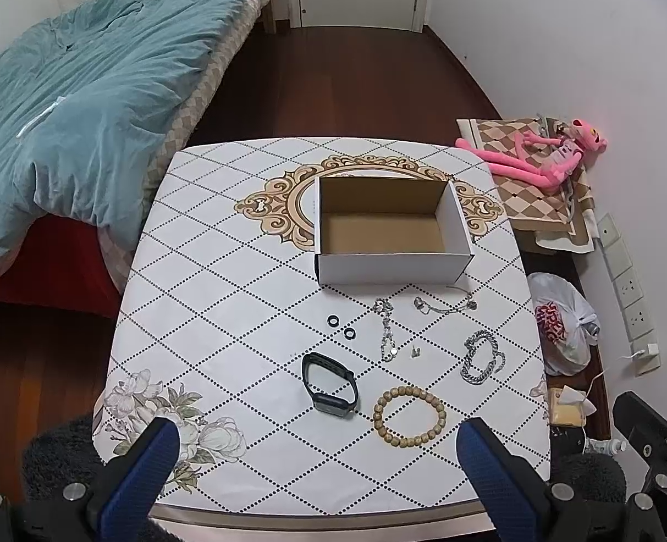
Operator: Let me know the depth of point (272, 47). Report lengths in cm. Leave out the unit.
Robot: 178.9
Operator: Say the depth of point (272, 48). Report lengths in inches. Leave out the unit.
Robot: 70.0
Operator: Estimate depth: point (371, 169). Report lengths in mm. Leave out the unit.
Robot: 535
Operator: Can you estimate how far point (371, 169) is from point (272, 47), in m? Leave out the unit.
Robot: 1.840
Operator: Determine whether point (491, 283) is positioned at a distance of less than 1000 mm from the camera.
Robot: Yes.
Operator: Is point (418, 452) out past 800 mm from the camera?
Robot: No.
